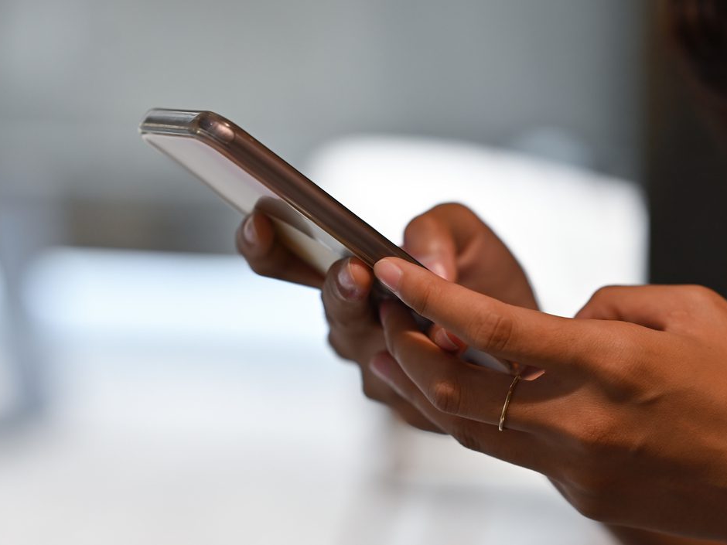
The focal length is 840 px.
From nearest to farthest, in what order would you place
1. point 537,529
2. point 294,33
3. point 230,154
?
point 230,154, point 537,529, point 294,33

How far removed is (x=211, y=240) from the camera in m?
2.28

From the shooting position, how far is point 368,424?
2.10 m

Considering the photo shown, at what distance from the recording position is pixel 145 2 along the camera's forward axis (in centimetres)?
201

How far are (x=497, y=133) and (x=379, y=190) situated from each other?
16.3 inches

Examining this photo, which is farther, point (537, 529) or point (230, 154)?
point (537, 529)

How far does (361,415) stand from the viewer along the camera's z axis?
84.4 inches

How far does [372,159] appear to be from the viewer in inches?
70.5

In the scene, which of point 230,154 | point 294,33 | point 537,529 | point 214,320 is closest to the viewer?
point 230,154

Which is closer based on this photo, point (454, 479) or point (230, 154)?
point (230, 154)

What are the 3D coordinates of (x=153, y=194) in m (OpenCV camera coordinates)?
(-0.55, -0.21, 2.25)

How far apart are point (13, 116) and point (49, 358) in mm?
662

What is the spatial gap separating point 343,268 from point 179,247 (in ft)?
6.29

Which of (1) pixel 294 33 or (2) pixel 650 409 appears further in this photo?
(1) pixel 294 33

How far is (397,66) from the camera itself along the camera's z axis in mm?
1927

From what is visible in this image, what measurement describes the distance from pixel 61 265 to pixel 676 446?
2241 millimetres

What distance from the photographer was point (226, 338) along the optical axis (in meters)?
2.44

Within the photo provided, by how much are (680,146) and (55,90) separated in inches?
61.1

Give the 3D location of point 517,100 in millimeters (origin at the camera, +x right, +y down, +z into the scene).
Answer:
(343, -385, 1868)

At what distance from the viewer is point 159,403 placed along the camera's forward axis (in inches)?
88.4

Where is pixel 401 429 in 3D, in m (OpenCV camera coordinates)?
(0.07, 0.31, 1.65)

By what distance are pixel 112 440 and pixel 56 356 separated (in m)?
0.43

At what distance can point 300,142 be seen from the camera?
2.05 metres
